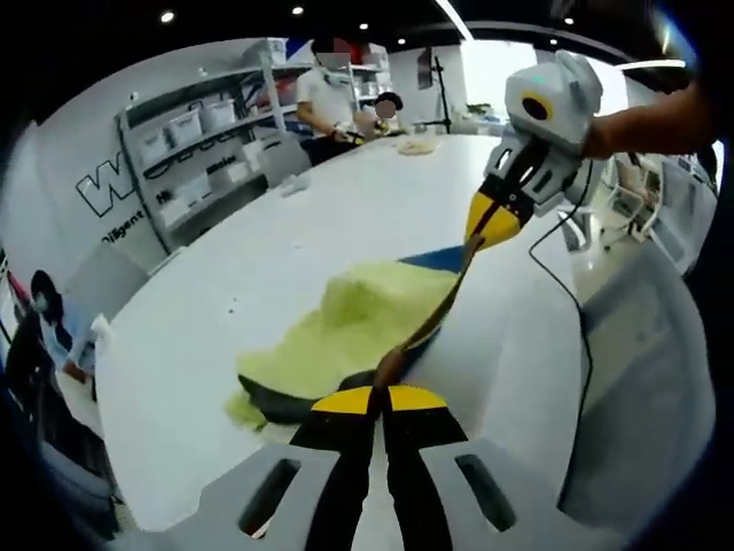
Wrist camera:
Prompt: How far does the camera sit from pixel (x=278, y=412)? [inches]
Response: About 9.6 in.

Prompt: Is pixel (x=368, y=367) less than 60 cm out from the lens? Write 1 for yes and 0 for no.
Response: 1

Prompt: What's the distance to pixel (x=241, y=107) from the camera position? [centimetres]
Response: I'd say 208.4 cm.

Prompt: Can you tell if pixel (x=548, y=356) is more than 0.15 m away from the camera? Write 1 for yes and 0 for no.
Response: 1

